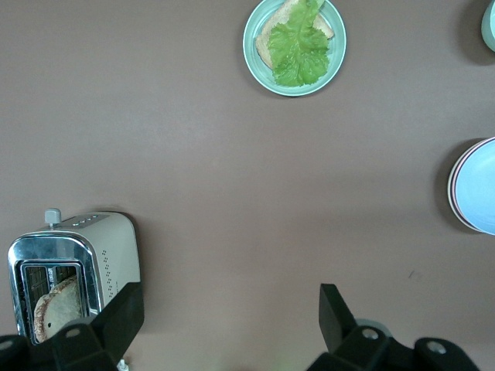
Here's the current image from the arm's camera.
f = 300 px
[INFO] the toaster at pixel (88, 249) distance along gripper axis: 32 cm
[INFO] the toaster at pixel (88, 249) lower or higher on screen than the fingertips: higher
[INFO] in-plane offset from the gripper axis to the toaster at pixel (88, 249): left 26 cm and down 7 cm
